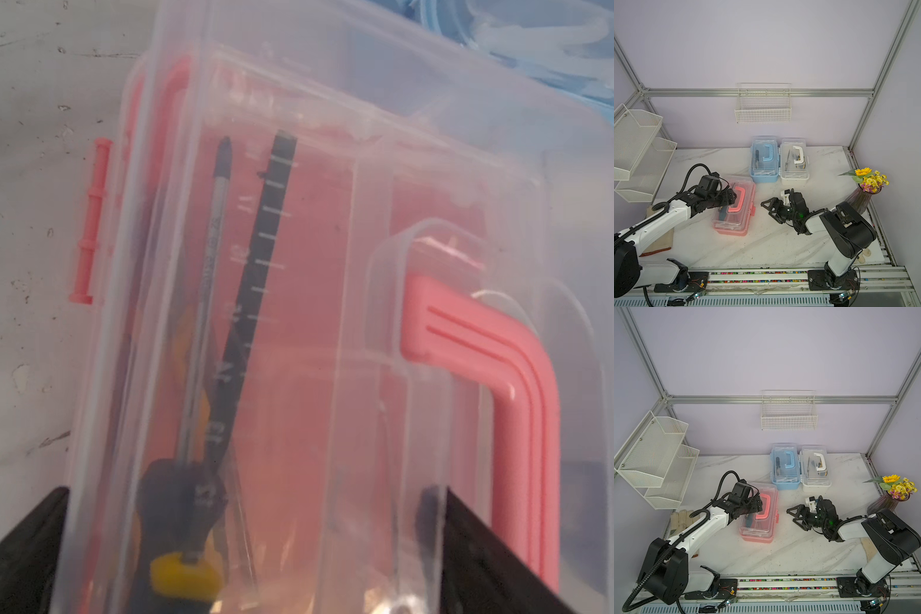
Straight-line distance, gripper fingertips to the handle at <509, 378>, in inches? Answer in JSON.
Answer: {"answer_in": 2.7}
